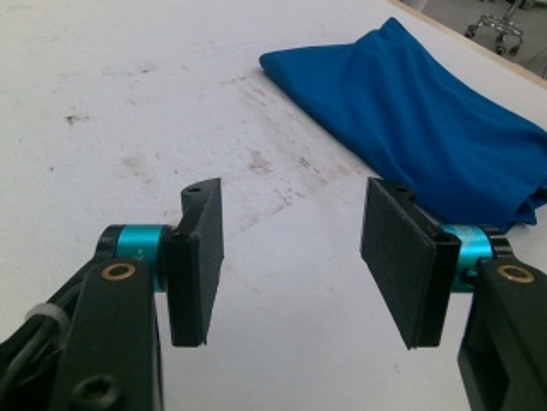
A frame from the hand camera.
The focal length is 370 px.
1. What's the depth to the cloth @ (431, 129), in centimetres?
29.2 cm
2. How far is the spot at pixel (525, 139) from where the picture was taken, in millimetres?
309 mm
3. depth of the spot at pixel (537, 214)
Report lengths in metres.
0.271 m
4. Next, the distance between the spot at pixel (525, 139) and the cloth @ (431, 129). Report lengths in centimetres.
8.6 cm
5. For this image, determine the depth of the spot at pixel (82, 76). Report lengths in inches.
9.9 in
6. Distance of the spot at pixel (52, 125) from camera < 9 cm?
nope
